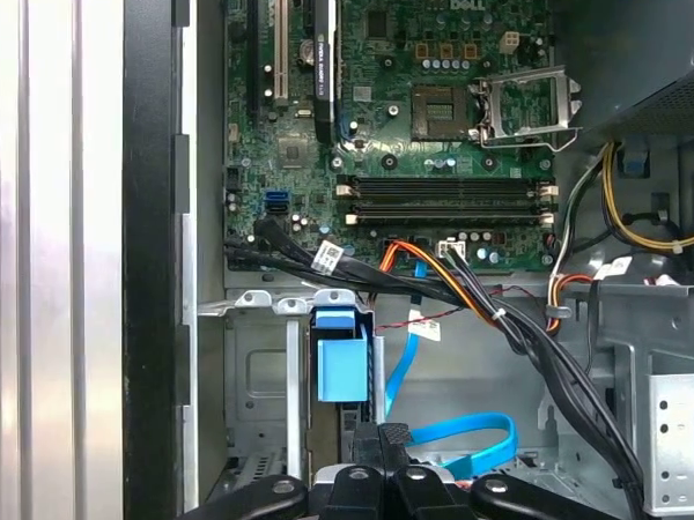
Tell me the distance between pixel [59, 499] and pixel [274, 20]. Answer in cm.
39.1 centimetres.
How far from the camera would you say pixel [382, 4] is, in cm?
34.6 centimetres.
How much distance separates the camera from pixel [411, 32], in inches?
13.6 inches.
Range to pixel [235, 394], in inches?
13.5 inches.
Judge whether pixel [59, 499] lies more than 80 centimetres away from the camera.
Nope.
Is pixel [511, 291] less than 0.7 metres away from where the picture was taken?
Yep.
